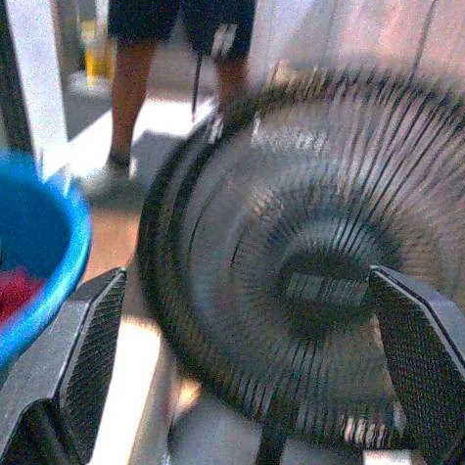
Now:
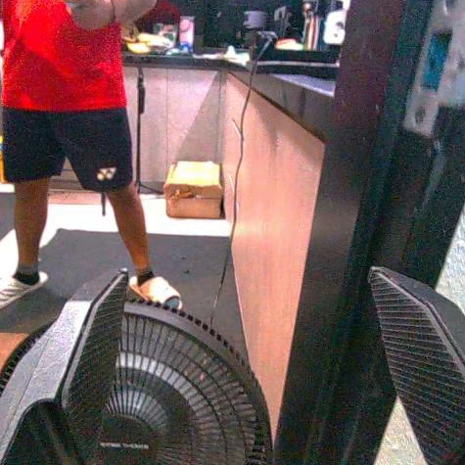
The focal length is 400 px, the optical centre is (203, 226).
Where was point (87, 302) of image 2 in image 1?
on the gripper
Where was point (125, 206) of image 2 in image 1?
[238, 83]
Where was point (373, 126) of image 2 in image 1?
out of view
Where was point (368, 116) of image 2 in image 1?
out of view
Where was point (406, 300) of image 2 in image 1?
on the gripper
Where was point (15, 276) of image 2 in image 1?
[107, 161]
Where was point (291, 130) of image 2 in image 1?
out of view
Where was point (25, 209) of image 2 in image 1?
[127, 80]
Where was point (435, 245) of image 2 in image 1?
out of view
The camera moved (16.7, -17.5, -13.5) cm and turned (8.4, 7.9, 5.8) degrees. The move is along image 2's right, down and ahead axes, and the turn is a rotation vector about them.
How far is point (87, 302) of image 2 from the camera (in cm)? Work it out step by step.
Match in image 1: it moves with the camera, so can't triangulate
Depth by eye ≈ 8.8 cm
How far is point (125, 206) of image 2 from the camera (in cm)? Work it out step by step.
Match in image 1: (238, 83)
Lens distortion: small
Corrected for the turn = (238, 83) rotated by (-8.4, -7.9, -5.8) degrees = (171, 146)
Shift in y = 146 - 206 = -60 px
Pixels from centre = 146 - 226 = -80 px
Depth = (focal length × move down - pixels from centre × move ahead) / shift = (400 × (-17.5) - (-80) × (-13.5)) / (-60) = (-7000 - 1080) / (-60) = -8080 / (-60) = 134.7 cm
